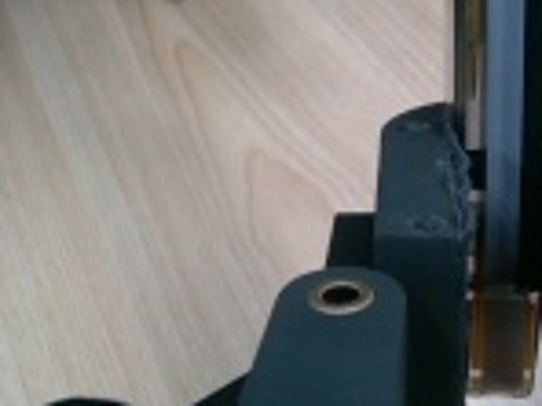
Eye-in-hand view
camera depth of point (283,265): 0.208m
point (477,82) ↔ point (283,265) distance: 0.129m
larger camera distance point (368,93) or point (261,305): Point (368,93)
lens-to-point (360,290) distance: 0.070m
